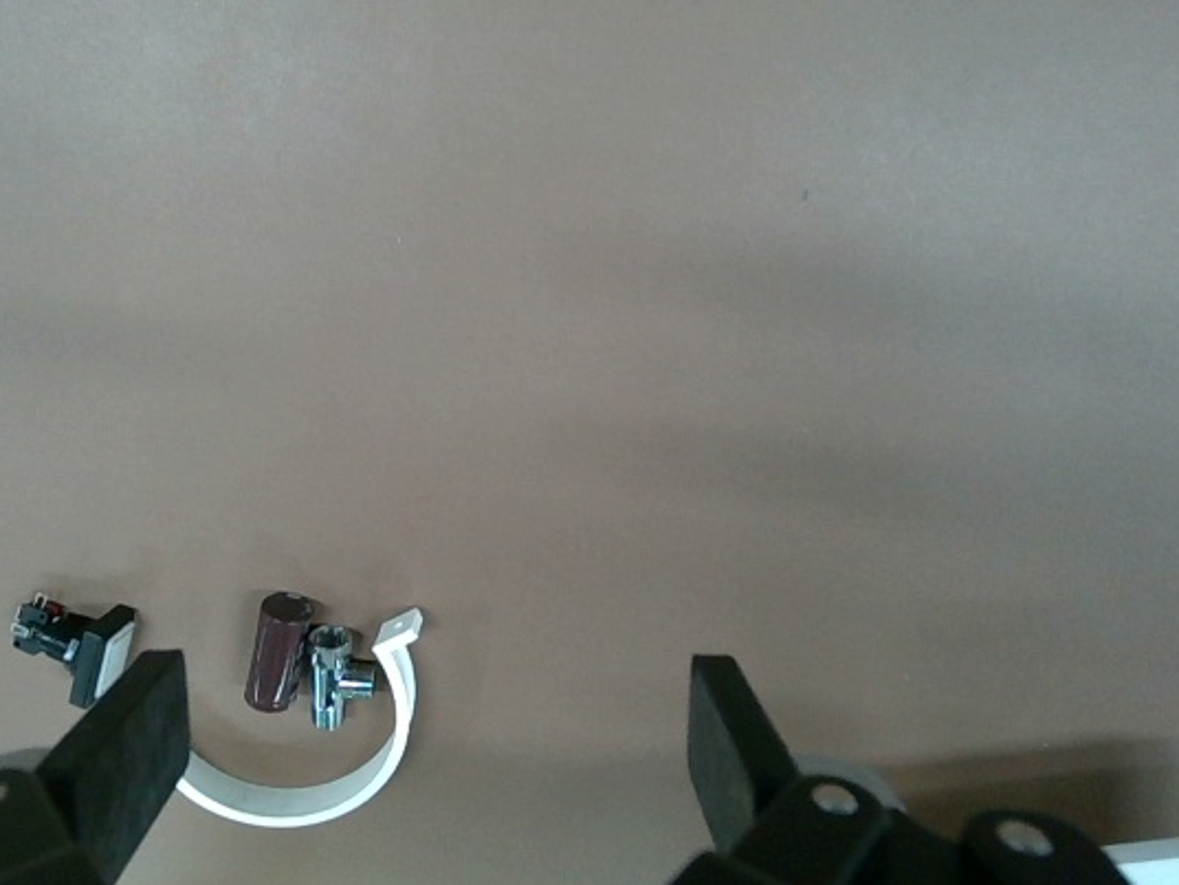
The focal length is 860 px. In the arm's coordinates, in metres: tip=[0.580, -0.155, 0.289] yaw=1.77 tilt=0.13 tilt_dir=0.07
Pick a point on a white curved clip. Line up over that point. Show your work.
White curved clip: pixel (251, 804)
Spot straight below the gripper: (480, 373)
Gap right in the picture ≈ -0.143 m
Gap up in the picture ≈ -0.264 m
Picture right, in the arm's axes = (cos(yaw), sin(yaw)) = (cos(1.77), sin(1.77)) = (-0.198, 0.980)
Picture up, in the arm's axes = (-sin(yaw), cos(yaw)) = (-0.980, -0.198)
Move = gap right × picture right + gap up × picture up = -0.143 × (-0.198, 0.980) + (-0.264) × (-0.980, -0.198) = (0.287, -0.088) m
New position = tip + move = (0.580, -0.155) + (0.287, -0.088) = (0.867, -0.243) m
Length of the move = √(0.287² + (-0.088)²) = 0.300 m
Lined up before moving (within 0.02 m)? 0.300 ≥ 0.02, so no
